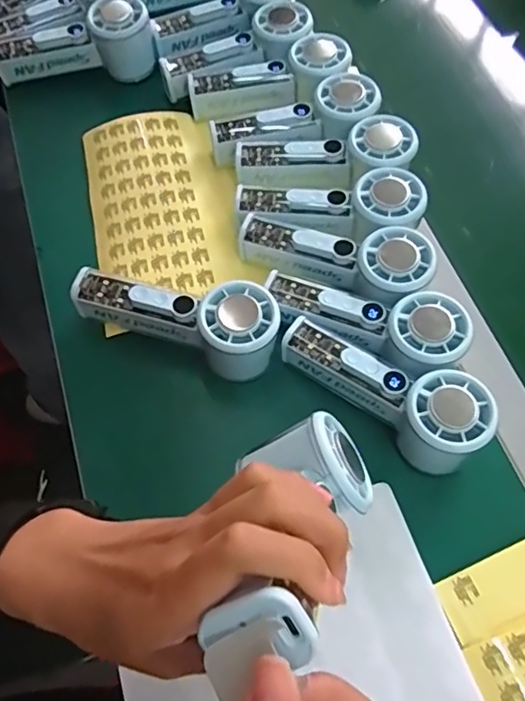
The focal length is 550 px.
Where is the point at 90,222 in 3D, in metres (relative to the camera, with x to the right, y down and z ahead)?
(-0.152, -0.114, 0.489)

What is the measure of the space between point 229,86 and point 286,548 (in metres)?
0.464

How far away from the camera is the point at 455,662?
1.090ft

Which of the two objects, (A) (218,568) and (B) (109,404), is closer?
(A) (218,568)

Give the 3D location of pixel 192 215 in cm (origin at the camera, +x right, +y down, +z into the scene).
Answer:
(-6.1, -11.7, 47.7)

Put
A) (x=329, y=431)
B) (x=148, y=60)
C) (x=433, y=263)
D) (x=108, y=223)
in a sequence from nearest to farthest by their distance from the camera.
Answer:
1. (x=329, y=431)
2. (x=433, y=263)
3. (x=108, y=223)
4. (x=148, y=60)

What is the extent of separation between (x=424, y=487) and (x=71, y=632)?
9.91 inches

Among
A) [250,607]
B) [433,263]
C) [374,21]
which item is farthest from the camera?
[374,21]

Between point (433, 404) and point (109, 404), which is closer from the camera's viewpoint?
point (433, 404)

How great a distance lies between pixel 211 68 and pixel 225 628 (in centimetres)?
50.6

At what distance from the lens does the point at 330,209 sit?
45.2cm

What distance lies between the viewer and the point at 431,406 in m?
0.362

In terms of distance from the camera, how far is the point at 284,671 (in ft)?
0.575

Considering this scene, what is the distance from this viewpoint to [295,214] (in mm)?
456

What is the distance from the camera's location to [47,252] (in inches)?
18.59

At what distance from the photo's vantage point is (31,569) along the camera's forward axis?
25.4 cm

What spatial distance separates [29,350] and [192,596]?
81.9cm

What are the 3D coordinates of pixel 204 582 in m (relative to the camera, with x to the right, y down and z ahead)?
(-0.020, 0.082, 0.194)

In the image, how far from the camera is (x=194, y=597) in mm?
196

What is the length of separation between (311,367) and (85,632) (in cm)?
23.1

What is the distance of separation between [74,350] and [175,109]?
276 mm

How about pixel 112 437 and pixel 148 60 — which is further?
pixel 148 60

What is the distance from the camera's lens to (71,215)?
1.600 feet
